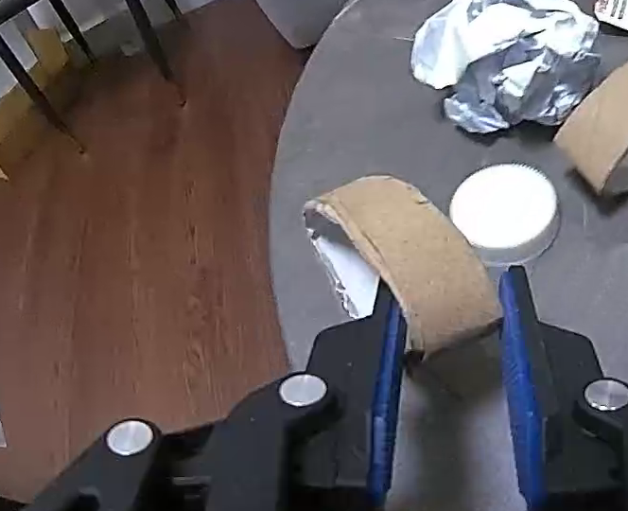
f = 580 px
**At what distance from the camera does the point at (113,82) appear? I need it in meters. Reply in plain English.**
Looking through the camera, the point at (113,82) is about 1.494m away.

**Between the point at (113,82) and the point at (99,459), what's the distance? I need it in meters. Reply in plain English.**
The estimated distance from the point at (99,459) to the point at (113,82) is 1.589m.

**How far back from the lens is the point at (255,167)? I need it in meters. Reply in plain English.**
The point at (255,167) lies at roughly 1.050m from the camera.

